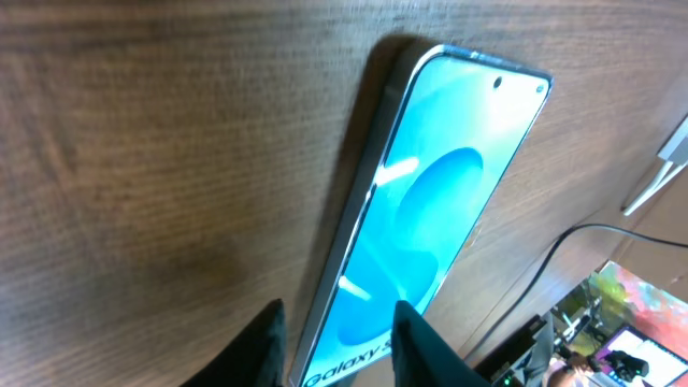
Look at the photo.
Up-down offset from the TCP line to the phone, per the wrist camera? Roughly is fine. Up by 5 centimetres
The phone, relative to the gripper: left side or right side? Right
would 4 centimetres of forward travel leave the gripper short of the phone No
